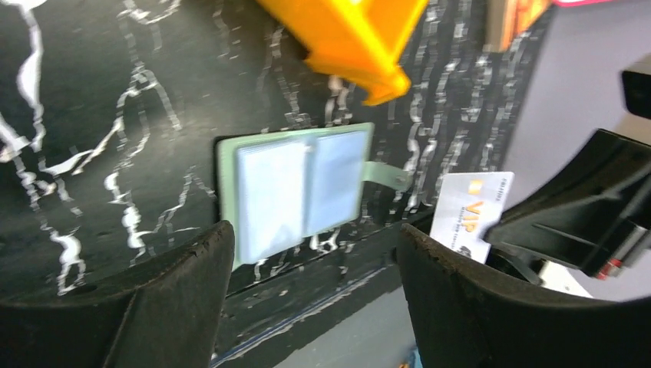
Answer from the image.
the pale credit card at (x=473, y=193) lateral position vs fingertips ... 11 cm right.
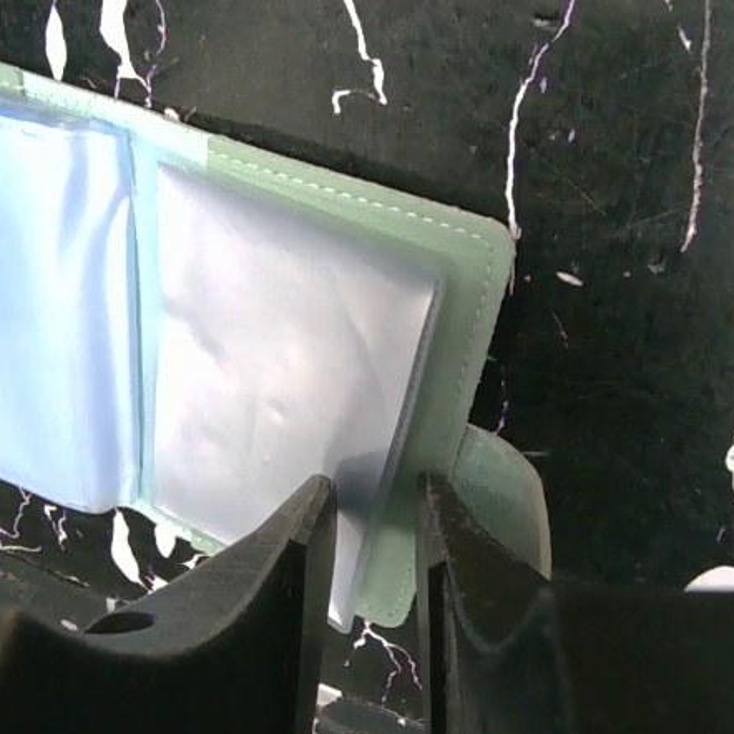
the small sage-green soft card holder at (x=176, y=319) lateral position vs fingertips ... 4 cm left.
